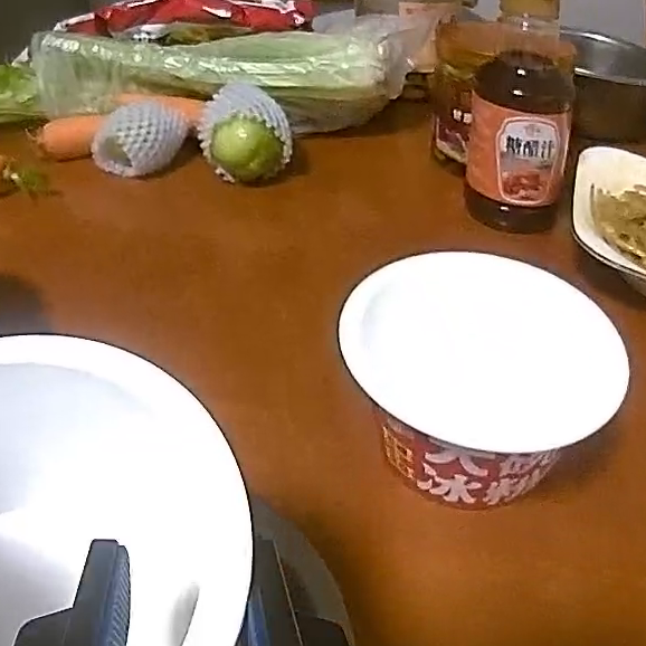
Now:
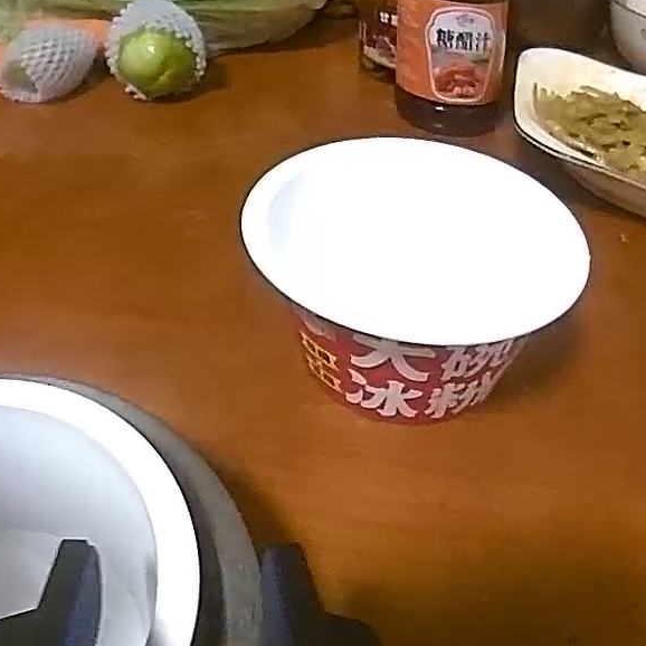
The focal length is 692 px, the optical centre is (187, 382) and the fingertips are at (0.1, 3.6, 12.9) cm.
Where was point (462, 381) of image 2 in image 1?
[515, 476]
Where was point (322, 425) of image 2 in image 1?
[395, 508]
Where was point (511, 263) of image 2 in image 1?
[563, 377]
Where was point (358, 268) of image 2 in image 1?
[432, 372]
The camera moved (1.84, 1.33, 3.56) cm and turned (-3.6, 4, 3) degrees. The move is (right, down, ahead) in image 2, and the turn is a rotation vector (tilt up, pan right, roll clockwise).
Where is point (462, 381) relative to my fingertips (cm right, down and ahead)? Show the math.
Same point in image 1: (515, 476)
Lens distortion: too large to triangulate
Estimated depth ~ 19.0 cm
Right of the camera ~ 8.0 cm
Down from the camera ~ 0.0 cm
Offset = (right, down, depth) - fingertips = (8.0, 0.0, 19.0) - (0.1, 3.6, 12.9) = (7.9, -3.6, 6.1) cm
Between the fingers? no
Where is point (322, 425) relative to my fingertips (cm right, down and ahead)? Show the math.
Same point in image 1: (395, 508)
Lens distortion: too large to triangulate
Estimated depth ~ 21.7 cm
Right of the camera = (x - centre x) * depth / focal length = (322 - 187) * 21.7 / 692 = 4.2 cm
Down from the camera = (y - centre y) * depth / focal length = (425 - 382) * 21.7 / 692 = 1.3 cm
Offset = (right, down, depth) - fingertips = (4.2, 1.3, 21.7) - (0.1, 3.6, 12.9) = (4.1, -2.3, 8.8) cm
Between the fingers? no
